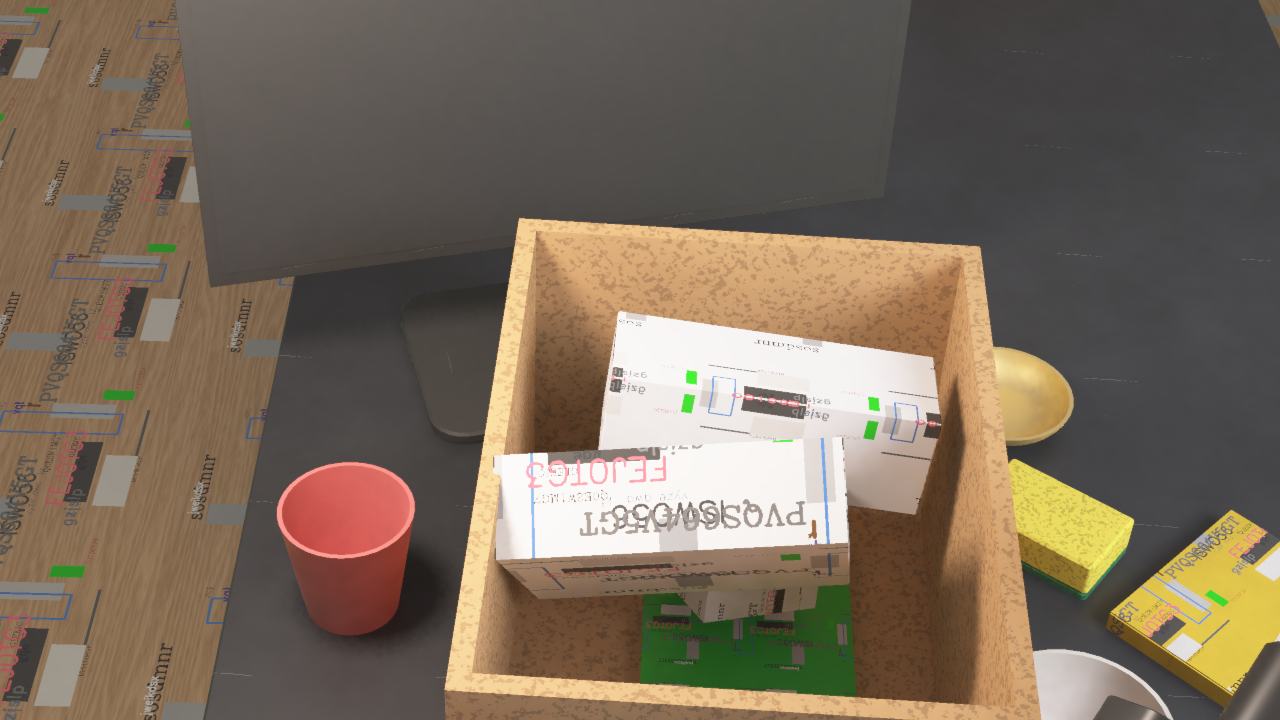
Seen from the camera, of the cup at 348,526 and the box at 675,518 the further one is the cup.
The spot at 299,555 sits 1.29 m from the camera.
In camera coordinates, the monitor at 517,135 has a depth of 1.42 m.
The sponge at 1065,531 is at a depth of 1.40 m.
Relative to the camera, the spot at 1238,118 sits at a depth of 1.86 m.
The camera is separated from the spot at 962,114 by 1.85 m.
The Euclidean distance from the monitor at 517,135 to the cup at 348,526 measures 0.29 m.
